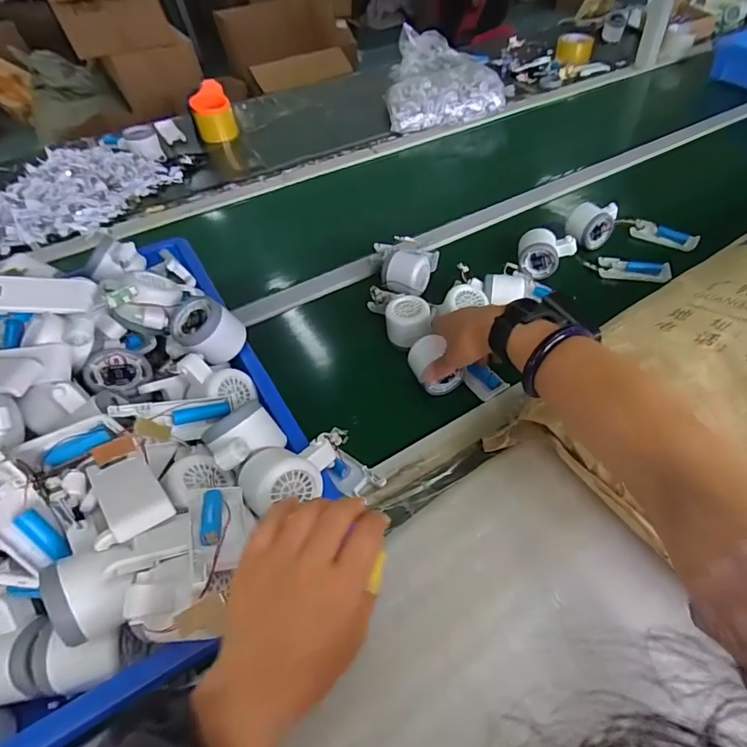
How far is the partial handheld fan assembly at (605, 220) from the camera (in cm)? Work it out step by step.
Edge pixels: (566, 234), (700, 236)
Physical size ≈ 21.2 cm
Size in pixels = √((700 - 566)² + (236 - 234)²) = 134 px
Focal length ≈ 460 px
Distance from the camera = focal length · physical size / size in pixels = 460 · 21.2 / 134 = 72.8 cm
